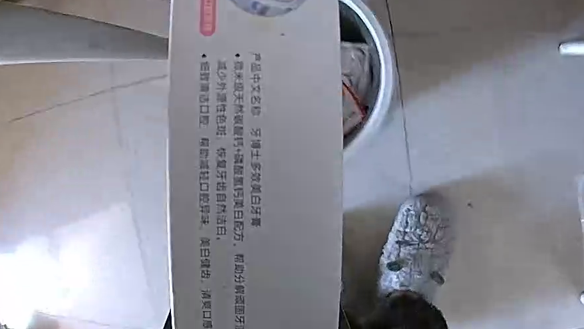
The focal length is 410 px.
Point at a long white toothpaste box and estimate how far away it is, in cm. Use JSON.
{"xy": [256, 211], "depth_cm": 8.3}
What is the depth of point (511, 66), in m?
0.584
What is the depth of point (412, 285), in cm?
63.9
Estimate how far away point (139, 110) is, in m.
0.833
